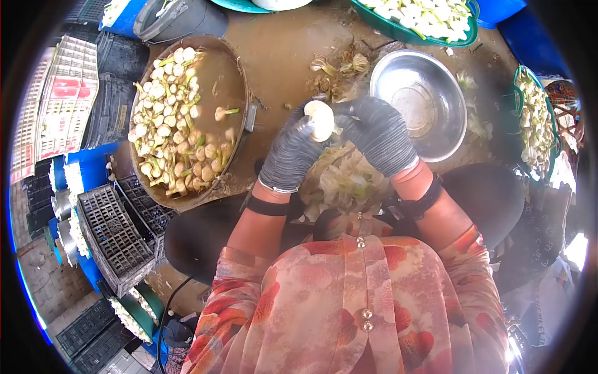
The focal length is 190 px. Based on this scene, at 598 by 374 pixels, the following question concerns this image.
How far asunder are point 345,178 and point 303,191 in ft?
0.639

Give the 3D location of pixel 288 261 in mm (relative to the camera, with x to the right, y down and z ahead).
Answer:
(-15, 89, 232)

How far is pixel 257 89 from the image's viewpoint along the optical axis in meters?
0.633

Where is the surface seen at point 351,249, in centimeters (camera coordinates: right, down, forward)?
(6.2, 7.2, 22.2)

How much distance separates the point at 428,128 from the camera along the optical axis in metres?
0.538

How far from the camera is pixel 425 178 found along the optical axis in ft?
0.749

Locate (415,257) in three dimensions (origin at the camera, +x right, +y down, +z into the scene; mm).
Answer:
(137, 80, 188)

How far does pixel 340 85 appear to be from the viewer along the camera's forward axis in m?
0.568

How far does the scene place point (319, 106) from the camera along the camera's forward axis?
0.248 metres

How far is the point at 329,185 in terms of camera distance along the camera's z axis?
51.2cm

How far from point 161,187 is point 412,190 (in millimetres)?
843

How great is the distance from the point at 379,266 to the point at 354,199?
0.329 meters

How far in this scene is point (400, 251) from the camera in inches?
7.83

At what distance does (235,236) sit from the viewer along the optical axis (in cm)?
30.0

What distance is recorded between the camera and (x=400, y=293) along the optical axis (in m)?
0.156
